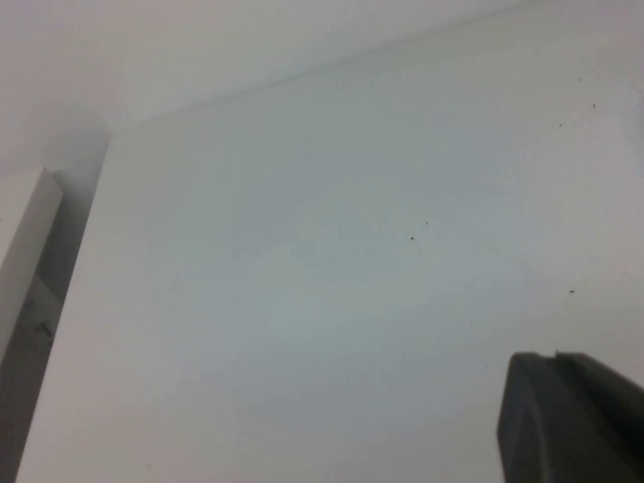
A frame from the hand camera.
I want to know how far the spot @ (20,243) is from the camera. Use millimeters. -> 571
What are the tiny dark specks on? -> The large pale flat surface.
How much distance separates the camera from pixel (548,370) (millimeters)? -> 104
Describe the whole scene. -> A large, pale, flat surface fills most of the view, with a few small dark specks on it and nothing clearly placed on top. A dark shape juts in at the lower right, and there is a pale wall-like area along the top. At the left, beyond the surface's edge, there is a pale strip and a darker gap.
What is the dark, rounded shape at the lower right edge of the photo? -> It looks like part of the gripper that the camera is mounted on.
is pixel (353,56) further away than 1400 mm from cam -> No
